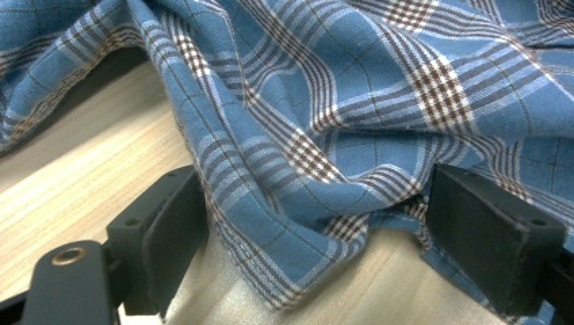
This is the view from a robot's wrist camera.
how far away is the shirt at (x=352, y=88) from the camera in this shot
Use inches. The camera is 3.9 inches from the shirt at (x=352, y=88).
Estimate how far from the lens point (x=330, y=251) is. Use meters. Maybe 0.098 meters.
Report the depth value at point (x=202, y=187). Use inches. Estimated at 3.4 inches.
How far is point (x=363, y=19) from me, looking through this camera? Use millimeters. The camera is 91 millimeters from point (x=363, y=19).
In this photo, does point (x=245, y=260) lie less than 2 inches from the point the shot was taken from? no
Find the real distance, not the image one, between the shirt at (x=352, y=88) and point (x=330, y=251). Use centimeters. It comes to 5.5 centimeters.
